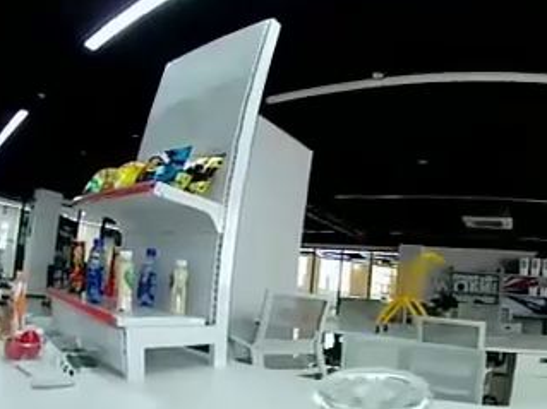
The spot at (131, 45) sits 2.9 m from the camera.
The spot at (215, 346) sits 1.1 m from the camera.
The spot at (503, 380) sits 1.8 m from the camera.
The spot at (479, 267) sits 4.9 m from the camera.
